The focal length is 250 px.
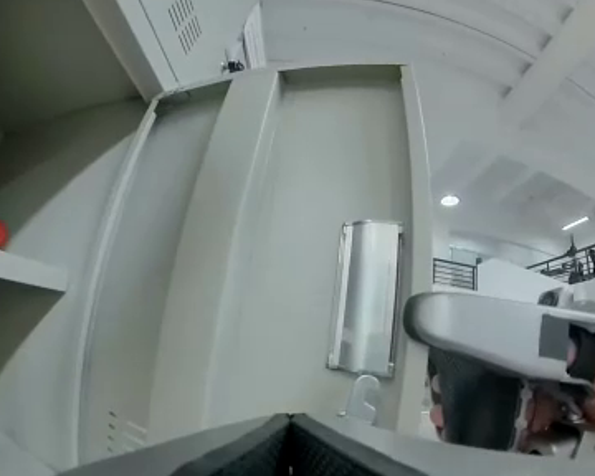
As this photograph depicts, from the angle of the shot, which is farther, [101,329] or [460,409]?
[101,329]

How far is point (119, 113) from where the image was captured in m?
0.268

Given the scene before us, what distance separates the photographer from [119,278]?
19.2cm

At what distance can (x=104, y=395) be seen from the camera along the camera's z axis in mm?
153

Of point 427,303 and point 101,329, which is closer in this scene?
point 427,303

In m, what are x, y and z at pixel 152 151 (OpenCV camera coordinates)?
(-0.148, -0.096, 0.241)

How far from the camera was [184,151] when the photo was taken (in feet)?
0.775

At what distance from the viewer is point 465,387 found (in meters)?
0.104

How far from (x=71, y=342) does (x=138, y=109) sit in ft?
0.887

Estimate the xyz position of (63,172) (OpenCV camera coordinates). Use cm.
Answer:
(-28.5, -9.7, 24.4)

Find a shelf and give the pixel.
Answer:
(33,265)

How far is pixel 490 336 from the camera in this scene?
8.5 cm

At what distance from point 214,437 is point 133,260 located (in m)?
0.181

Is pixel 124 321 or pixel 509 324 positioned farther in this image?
pixel 124 321

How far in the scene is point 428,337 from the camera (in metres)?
0.093

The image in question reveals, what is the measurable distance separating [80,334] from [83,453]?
0.378 ft

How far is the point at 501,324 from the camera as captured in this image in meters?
0.086

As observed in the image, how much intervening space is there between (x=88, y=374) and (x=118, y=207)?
15.3cm
